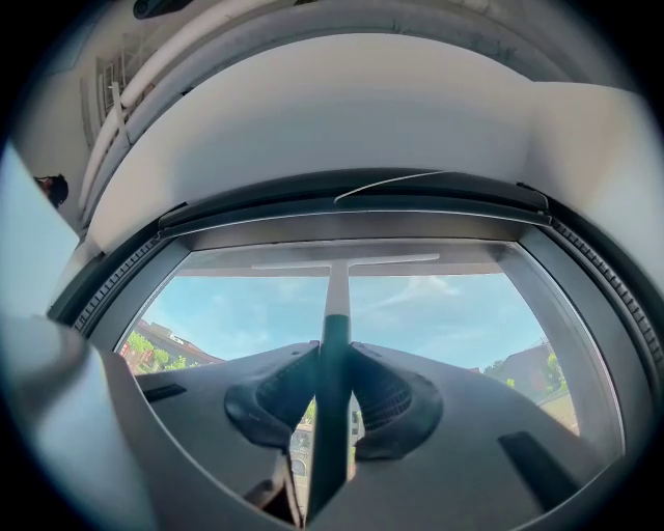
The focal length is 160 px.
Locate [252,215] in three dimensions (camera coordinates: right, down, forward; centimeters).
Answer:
(-10.6, -6.7, 18.6)

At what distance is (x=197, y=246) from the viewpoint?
29.3 cm

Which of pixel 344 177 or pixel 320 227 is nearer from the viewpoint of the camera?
pixel 344 177

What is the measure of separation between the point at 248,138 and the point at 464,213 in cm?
37.7

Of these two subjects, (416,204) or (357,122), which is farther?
(357,122)

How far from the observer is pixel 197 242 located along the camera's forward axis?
0.283 meters

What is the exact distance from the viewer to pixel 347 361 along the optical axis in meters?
0.102

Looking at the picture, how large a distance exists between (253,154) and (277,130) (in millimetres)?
67

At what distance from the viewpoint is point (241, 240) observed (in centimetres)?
27.3

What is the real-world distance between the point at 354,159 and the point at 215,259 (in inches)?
14.02

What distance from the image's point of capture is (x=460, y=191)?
162 millimetres

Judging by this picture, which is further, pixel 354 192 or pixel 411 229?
pixel 411 229

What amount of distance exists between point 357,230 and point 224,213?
20.4 cm

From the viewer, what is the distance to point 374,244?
27.0cm

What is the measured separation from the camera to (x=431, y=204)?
161 millimetres

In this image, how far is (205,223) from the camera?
0.199 m

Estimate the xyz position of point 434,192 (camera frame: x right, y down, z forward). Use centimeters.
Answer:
(12.7, -9.3, 16.6)

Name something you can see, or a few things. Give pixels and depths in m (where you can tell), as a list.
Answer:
- window glass (446, 306)
- thin blade (350, 262)
- dark green handle (333, 359): 0.101 m
